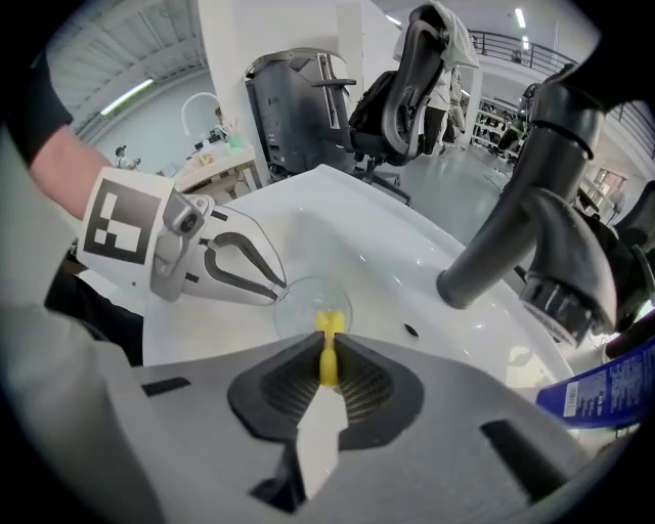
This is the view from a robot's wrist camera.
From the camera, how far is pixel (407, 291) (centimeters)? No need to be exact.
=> 15 cm
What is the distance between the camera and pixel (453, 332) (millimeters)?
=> 116 mm
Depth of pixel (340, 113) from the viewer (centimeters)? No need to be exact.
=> 60 cm
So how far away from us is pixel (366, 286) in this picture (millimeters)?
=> 172 mm
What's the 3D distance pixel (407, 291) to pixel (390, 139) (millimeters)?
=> 755 mm
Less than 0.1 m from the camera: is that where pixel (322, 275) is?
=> no
